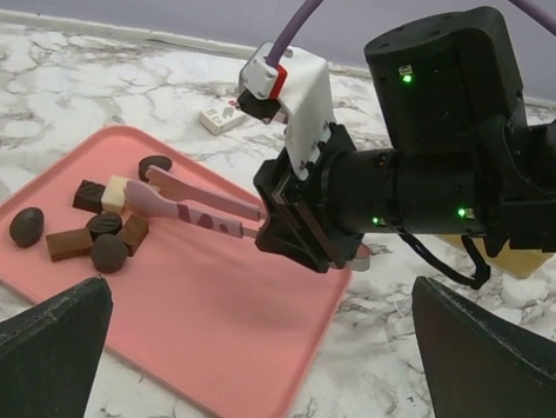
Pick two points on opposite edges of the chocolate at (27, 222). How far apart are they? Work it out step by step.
Physical span ≈ 3.4 cm
Edges: (27, 207), (27, 247)
Span in pixels = 247 - 207 = 40 px
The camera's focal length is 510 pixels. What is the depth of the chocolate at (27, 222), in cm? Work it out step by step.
Depth = focal length * physical span / span in pixels = 510 * 3.4 / 40 = 43.4 cm
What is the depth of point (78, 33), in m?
0.648
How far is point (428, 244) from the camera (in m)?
0.599
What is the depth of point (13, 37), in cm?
60.7
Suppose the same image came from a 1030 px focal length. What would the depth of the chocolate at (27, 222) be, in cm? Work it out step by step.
Depth = focal length * physical span / span in pixels = 1030 * 3.4 / 40 = 87.5 cm
